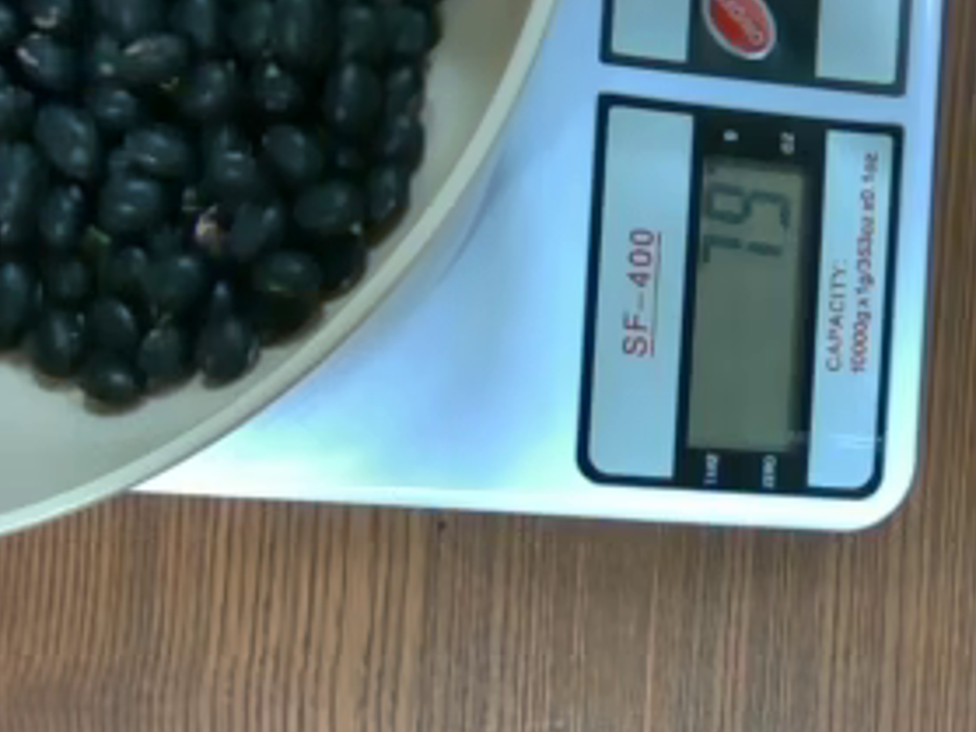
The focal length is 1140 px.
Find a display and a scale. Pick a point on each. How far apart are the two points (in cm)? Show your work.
Display: pixel (743, 418), depth ≈ 20.3 cm
Scale: pixel (648, 362), depth ≈ 20.0 cm
Gap across the image ≈ 1.9 cm
Depth gap = 20.3 − 20.0 = 0.3 cm
Distance = √(gap across the image² + depth gap²) = √(1.9² + 0.3²) = 1.9 cm
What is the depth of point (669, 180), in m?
0.199
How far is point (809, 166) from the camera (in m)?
0.203
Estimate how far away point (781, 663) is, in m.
0.223
